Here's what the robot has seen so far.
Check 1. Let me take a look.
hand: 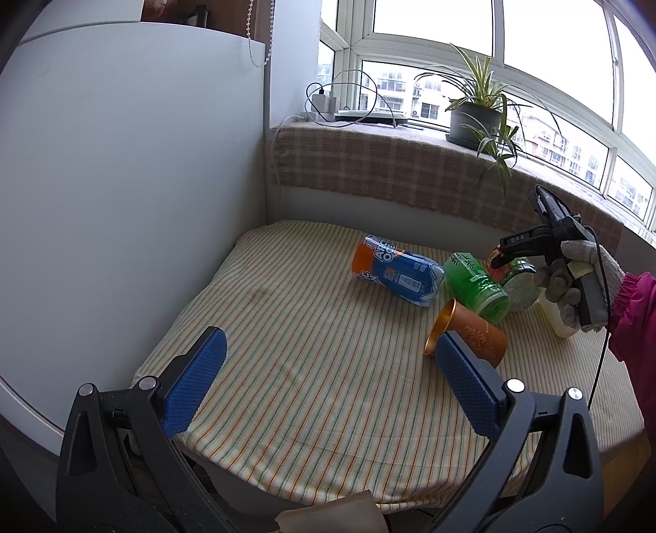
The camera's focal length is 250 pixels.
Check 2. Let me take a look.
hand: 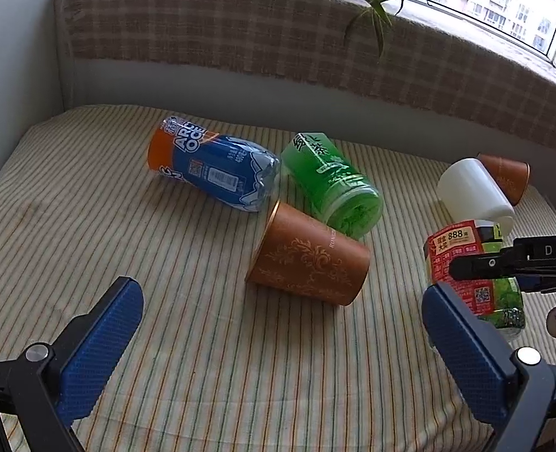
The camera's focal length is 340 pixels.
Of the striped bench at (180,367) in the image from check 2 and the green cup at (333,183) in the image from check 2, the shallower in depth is the striped bench.
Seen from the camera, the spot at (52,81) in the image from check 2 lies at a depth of 16.9 in.
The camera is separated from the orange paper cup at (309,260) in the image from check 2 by 9.6 in.
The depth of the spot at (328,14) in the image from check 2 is 15.3 in.
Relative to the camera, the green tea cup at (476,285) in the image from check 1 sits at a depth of 11.8 in.
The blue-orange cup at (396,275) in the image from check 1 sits 12.9 in from the camera.
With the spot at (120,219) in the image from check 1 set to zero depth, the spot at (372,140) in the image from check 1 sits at 9.0 in.
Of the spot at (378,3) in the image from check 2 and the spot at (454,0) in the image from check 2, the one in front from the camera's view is the spot at (378,3) in the image from check 2.
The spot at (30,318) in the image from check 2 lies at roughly 8.2 in from the camera.
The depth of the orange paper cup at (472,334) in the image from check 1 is 8.9 in.
